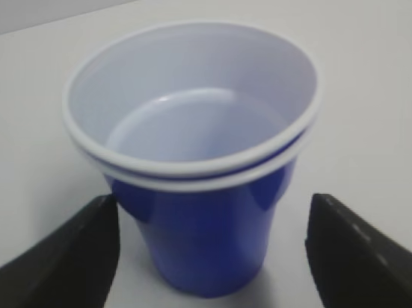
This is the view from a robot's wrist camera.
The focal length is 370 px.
Seen from the gripper's frame, the fingertips reach the cup near [191, 129] by moving 8 millimeters left, 20 millimeters up and 30 millimeters forward.
